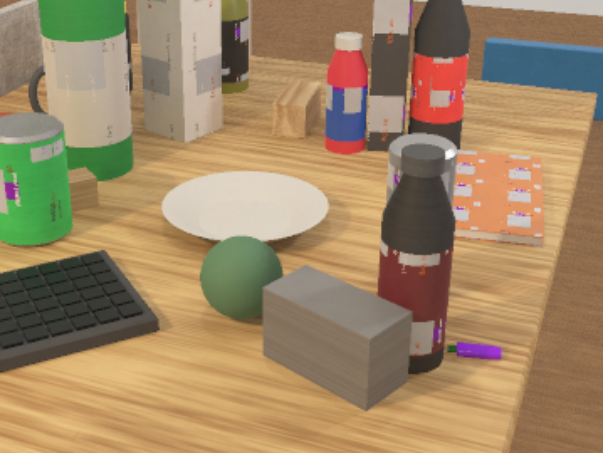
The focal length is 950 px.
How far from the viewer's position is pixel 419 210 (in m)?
0.657

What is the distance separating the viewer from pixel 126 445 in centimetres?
62.7

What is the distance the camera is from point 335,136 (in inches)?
42.79

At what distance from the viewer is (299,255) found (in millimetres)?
870

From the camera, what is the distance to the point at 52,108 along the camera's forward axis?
0.987m

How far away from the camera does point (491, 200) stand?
960 mm

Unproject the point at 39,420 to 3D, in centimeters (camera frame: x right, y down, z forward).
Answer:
(-17.9, 13.3, 64.8)

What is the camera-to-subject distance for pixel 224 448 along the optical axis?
0.628 m

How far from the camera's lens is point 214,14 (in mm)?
1090

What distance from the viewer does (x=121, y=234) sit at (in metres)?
0.901
